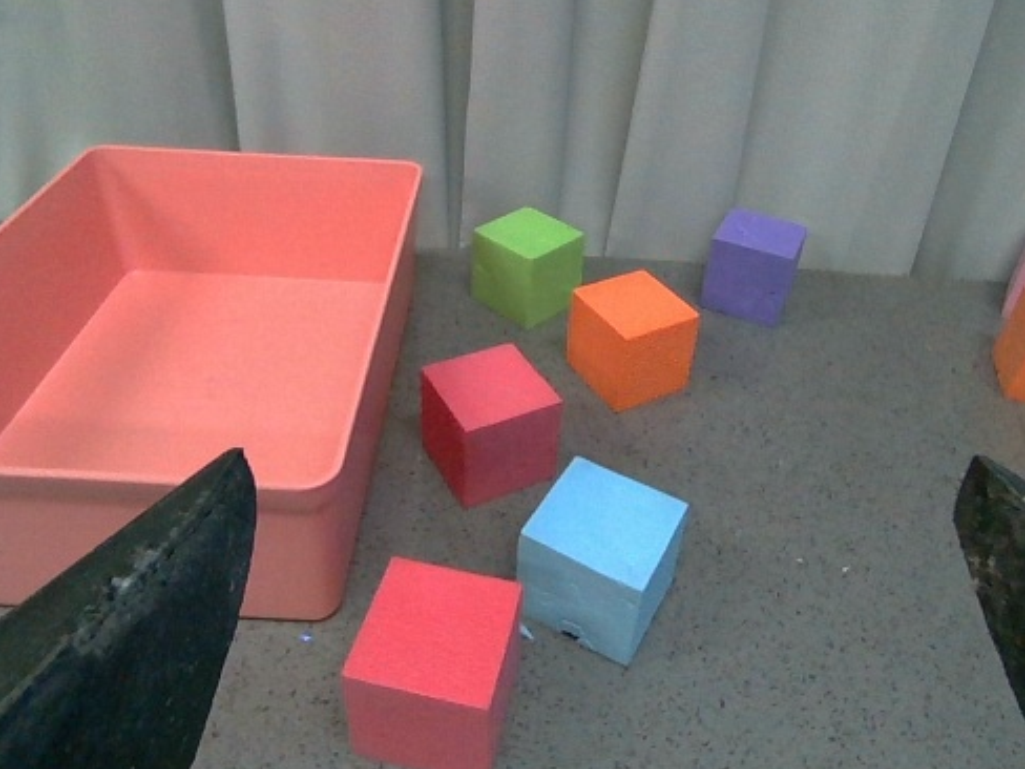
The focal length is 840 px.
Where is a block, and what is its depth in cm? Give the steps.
Position in the image: (431, 664)
Endpoints: (406, 768), (455, 570)
Size in pixels = √((455 − 406)² + (768 − 570)²) = 204 px
Real size ≈ 8.2 cm
Depth = focal length × real size ÷ size in pixels = 840 × 8.2 ÷ 204 = 33.8 cm
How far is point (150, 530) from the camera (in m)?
0.08
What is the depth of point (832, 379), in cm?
59.7
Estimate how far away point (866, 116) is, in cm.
64.4
